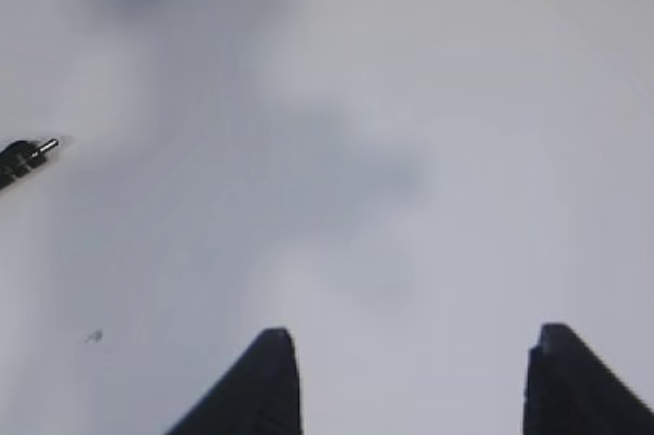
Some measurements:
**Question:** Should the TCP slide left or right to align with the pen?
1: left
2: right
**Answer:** 1

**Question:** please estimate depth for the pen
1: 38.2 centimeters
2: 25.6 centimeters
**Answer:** 1

